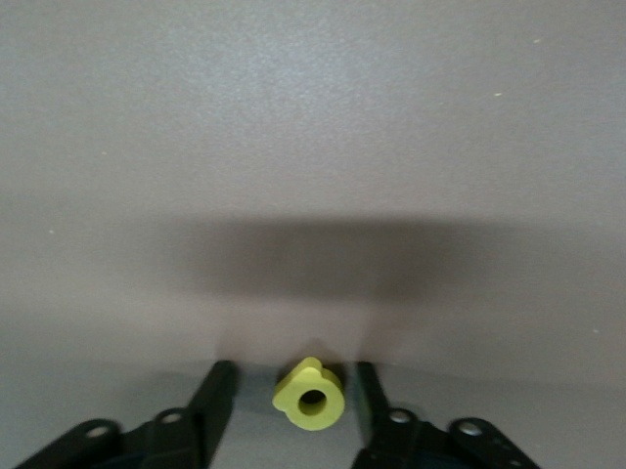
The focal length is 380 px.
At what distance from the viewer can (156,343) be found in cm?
15.0

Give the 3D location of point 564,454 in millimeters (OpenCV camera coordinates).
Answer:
(101, 87, 152)

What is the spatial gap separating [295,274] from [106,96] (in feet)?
0.30

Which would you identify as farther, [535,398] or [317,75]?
[535,398]

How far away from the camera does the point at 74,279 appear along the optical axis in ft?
0.48

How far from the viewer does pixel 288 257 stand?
0.462 ft

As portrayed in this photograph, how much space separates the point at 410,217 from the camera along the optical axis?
0.14 meters

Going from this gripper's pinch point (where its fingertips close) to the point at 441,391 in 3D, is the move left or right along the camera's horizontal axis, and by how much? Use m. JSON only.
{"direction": "right", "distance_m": 0.060}

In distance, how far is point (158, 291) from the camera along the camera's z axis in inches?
5.73

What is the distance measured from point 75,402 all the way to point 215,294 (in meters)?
0.08

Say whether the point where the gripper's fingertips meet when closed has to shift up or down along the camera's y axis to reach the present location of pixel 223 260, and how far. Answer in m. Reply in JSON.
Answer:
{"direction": "up", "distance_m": 0.054}

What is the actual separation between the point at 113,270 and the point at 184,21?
9.3 cm

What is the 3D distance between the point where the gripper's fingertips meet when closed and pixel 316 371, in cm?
2.6

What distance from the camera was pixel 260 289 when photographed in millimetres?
144

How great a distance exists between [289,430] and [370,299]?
6.6cm

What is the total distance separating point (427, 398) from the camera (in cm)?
15.0

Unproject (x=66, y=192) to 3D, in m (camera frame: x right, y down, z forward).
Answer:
(-0.093, -0.017, 0.139)

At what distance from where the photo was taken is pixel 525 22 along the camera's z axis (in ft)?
0.40

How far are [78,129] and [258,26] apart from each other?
74 millimetres

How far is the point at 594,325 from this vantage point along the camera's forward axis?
14.1cm

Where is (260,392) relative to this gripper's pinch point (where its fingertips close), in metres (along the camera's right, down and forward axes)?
(-0.012, 0.000, -0.011)

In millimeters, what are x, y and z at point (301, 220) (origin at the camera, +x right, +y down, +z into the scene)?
(-5, -7, 138)

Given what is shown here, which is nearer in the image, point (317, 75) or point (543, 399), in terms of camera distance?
point (317, 75)

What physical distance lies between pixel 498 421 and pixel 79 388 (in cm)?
17.2
